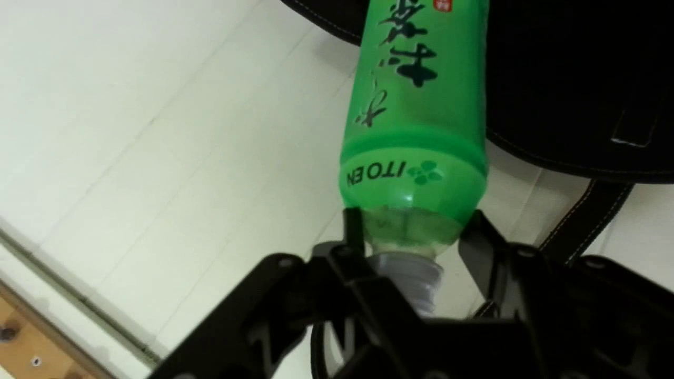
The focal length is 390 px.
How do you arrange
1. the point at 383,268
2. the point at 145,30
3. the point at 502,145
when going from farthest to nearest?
1. the point at 145,30
2. the point at 502,145
3. the point at 383,268

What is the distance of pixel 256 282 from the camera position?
0.108 metres

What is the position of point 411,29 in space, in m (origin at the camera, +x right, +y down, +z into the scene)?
(0.033, -0.073, 0.176)

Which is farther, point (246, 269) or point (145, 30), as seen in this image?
point (145, 30)

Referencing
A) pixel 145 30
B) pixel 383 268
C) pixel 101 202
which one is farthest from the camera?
pixel 145 30

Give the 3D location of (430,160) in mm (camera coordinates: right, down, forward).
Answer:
(35, -12, 149)

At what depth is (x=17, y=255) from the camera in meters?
0.402

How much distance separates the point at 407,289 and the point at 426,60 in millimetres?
98

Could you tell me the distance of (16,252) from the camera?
0.403 m

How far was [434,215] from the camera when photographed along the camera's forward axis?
151mm

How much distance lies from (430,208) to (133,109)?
0.434m

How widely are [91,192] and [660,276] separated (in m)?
0.612

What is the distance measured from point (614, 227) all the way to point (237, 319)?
0.458 meters

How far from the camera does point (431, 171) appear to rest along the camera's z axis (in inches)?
5.86

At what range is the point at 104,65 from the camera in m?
0.486

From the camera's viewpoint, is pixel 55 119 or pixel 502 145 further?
pixel 55 119

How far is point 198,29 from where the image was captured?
0.510 m

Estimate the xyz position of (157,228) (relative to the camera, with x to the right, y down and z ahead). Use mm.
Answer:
(-193, 40, 411)

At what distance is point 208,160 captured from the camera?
43.9cm

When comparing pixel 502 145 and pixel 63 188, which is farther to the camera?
pixel 63 188

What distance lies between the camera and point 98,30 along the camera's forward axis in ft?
1.661

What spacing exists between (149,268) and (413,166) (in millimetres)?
345

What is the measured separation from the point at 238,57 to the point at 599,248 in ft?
1.552
